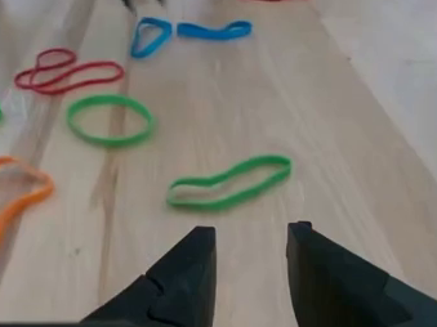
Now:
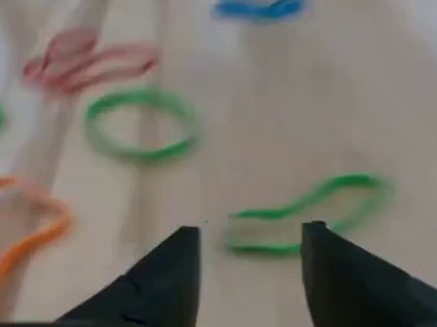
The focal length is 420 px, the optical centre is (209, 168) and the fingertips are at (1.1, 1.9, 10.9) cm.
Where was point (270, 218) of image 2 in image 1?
[204, 185]
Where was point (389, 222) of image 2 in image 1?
[291, 188]
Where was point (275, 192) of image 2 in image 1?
[208, 167]
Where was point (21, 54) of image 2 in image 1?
[12, 66]
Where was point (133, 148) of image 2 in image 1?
[104, 137]
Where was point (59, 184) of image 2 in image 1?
[46, 162]
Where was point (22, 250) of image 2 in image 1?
[19, 206]
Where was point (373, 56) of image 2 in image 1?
[302, 70]
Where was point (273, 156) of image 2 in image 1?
[211, 142]
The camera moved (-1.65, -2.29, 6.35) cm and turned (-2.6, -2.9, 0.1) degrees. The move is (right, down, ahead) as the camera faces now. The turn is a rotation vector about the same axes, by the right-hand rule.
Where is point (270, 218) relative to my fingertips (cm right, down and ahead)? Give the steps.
Match in image 1: (204, 185)
Lens distortion: small
Without the rotation = (204, 185) rotated by (2.6, 2.9, -0.1) degrees = (225, 166)
Parallax in y = 166 - 218 = -52 px
Pixels from centre = 166 - 168 = -2 px
Depth = (focal length × move down - pixels from centre × move ahead) / parallax = (420 × (-2.29) - (-2) × 6.35) / (-52) = (-961.8 - (-12.7)) / (-52) = -949.1 / (-52) = 18.3 cm
Right of the camera = (x - centre x) × depth / focal length = (270 - 209) × 18.3 / 420 = 2.7 cm
Down from the camera = (y - centre y) × depth / focal length = (218 - 168) × 18.3 / 420 = 2.2 cm
Offset = (right, down, depth) - fingertips = (2.7, 2.2, 18.3) - (1.1, 1.9, 10.9) = (1.6, 0.3, 7.4) cm
Is that point where the fingertips would close? no
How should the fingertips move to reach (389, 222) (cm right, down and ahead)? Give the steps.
Match in image 1: (291, 188)
Lens distortion: small
Without the rotation = (291, 188) rotated by (2.6, 2.9, -0.1) degrees = (313, 169)
Parallax in x = 313 - 389 = -76 px
Pixels from centre = 313 - 209 = 104 px
Depth = (focal length × move right - pixels from centre × move ahead) / parallax = (420 × (-1.65) - 104 × 6.35) / (-76) = (-693 - 660.4) / (-76) = -1353.4 / (-76) = 17.8 cm
Right of the camera = (x - centre x) × depth / focal length = (389 - 209) × 17.8 / 420 = 7.6 cm
Down from the camera = (y - centre y) × depth / focal length = (222 - 168) × 17.8 / 420 = 2.3 cm
Offset = (right, down, depth) - fingertips = (7.6, 2.3, 17.8) - (1.1, 1.9, 10.9) = (6.5, 0.4, 6.9) cm
Is that point where the fingertips would close? no
